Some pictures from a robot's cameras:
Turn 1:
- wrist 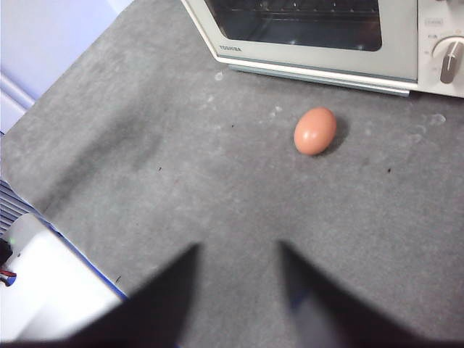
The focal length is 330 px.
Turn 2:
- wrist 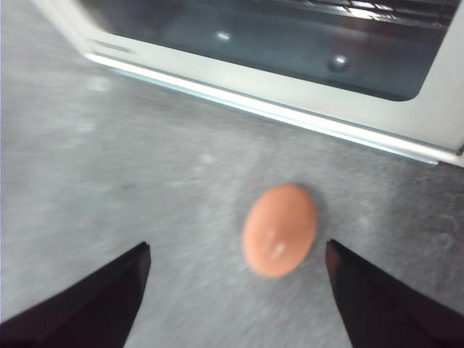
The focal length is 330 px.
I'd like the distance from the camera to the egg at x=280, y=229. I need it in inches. 7.5 inches
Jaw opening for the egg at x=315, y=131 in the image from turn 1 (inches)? 1.7 inches
